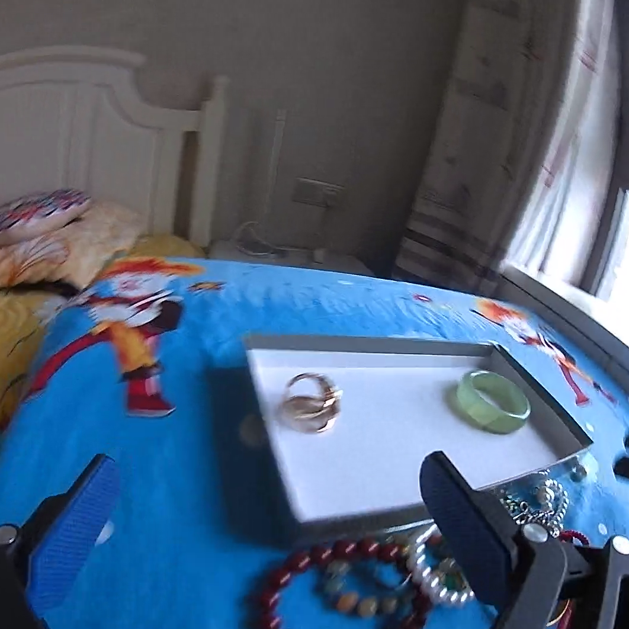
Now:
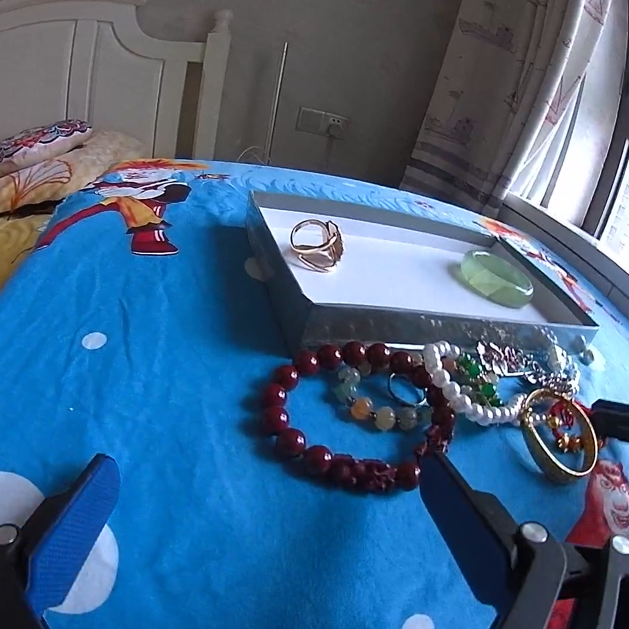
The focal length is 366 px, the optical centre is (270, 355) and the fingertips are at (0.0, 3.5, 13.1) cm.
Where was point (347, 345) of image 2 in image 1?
[336, 542]
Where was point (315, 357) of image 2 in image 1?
[307, 556]
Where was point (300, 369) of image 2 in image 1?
[292, 569]
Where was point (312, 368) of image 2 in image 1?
[303, 566]
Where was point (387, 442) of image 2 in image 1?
[369, 627]
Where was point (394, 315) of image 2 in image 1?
[381, 514]
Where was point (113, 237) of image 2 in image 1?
[107, 384]
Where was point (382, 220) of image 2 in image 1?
[379, 348]
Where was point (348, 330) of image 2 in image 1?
[338, 530]
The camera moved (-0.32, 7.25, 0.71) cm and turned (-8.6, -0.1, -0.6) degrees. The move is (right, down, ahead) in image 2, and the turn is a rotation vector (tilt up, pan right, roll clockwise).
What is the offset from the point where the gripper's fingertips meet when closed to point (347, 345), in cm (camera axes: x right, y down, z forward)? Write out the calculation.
Match in image 1: (336, 542)
Lens distortion: too large to triangulate
Estimated depth ≈ 16.7 cm
Right of the camera = (x - centre x) × depth / focal length = (347 - 270) × 16.7 / 366 = 3.5 cm
Down from the camera = (y - centre y) × depth / focal length = (345 - 355) × 16.7 / 366 = -0.5 cm
From the fingertips = (right, down, depth) - fingertips = (3.5, -0.5, 16.7) - (0.0, 3.5, 13.1) = (3.5, -4.0, 3.6) cm
Between the fingers? no
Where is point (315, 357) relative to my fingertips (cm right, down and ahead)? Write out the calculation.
Match in image 1: (307, 556)
Lens distortion: too large to triangulate
Estimated depth ≈ 16.1 cm
Right of the camera = (x - centre x) × depth / focal length = (315 - 270) × 16.1 / 366 = 2.0 cm
Down from the camera = (y - centre y) × depth / focal length = (357 - 355) × 16.1 / 366 = 0.1 cm
From the fingertips = (right, down, depth) - fingertips = (2.0, 0.1, 16.1) - (0.0, 3.5, 13.1) = (2.0, -3.4, 3.0) cm
Between the fingers? no
